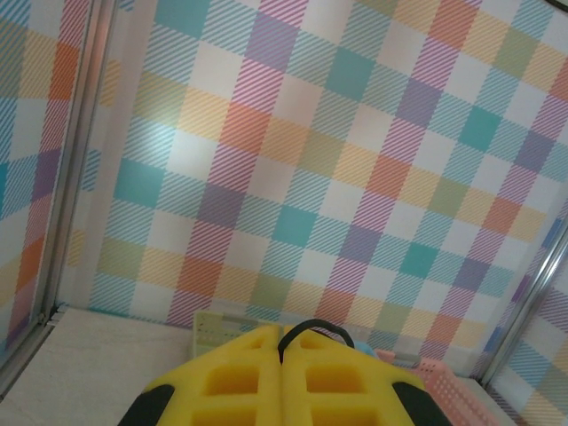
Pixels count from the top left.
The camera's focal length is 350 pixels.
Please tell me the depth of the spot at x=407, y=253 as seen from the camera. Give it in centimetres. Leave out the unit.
88.5
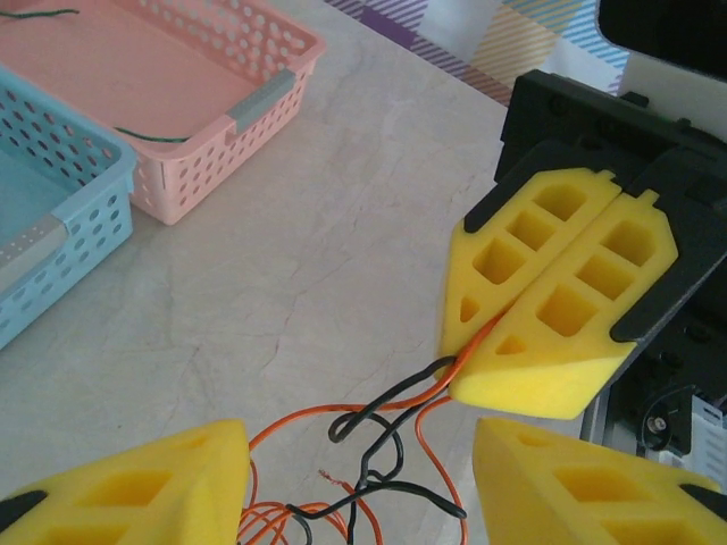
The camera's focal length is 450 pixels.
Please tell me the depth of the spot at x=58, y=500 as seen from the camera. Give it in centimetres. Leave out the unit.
6.1
